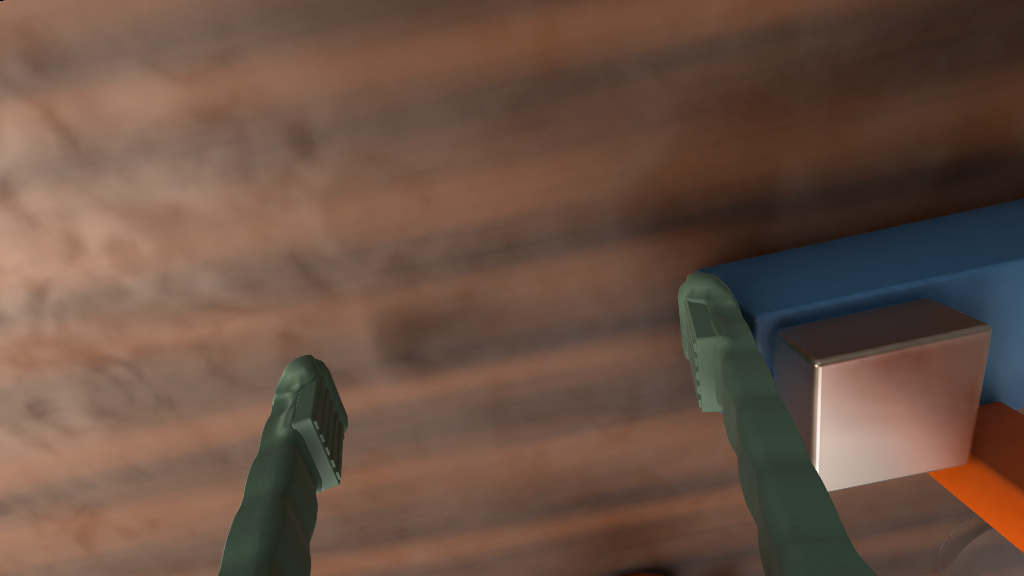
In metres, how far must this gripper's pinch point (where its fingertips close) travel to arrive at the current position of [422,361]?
0.05

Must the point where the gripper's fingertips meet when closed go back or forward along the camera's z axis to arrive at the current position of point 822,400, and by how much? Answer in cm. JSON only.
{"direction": "back", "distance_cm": 3.9}

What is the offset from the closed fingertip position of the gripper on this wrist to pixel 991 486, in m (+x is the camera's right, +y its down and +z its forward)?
(0.145, 0.036, -0.032)

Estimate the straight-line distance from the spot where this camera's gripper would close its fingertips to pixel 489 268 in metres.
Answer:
0.04

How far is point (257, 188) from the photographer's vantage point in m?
0.17

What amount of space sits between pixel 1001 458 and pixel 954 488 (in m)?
0.02

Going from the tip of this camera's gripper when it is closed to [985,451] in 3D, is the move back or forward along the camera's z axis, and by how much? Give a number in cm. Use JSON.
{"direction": "back", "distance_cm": 2.6}

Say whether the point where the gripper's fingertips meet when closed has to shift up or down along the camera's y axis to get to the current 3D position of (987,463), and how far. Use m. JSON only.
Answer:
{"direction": "down", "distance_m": 0.030}

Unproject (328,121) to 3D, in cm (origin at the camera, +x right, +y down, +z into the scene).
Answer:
(-6.4, -5.8, 16.8)

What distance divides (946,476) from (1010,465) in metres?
0.02

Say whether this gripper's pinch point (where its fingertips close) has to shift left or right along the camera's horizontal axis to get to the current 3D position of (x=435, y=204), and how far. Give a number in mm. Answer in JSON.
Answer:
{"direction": "left", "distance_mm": 27}

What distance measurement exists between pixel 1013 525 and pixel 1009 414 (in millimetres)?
40

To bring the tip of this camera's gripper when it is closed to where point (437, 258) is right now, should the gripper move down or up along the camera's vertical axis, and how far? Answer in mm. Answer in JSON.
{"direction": "up", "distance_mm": 35}

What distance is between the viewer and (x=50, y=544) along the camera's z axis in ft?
0.75

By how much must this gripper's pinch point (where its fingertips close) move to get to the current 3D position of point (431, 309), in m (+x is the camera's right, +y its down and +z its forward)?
(-0.031, -0.015, 0.020)

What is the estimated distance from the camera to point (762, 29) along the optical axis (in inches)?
6.49

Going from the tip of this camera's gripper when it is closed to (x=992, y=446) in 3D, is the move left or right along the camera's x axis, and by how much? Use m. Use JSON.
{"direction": "right", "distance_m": 0.153}

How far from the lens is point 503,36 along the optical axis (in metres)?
0.16

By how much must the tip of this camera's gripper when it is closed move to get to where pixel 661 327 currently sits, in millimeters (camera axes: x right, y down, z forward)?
(66, -7, 29)

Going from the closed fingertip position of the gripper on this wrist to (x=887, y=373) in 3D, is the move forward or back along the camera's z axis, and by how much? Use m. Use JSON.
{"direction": "back", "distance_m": 0.041}
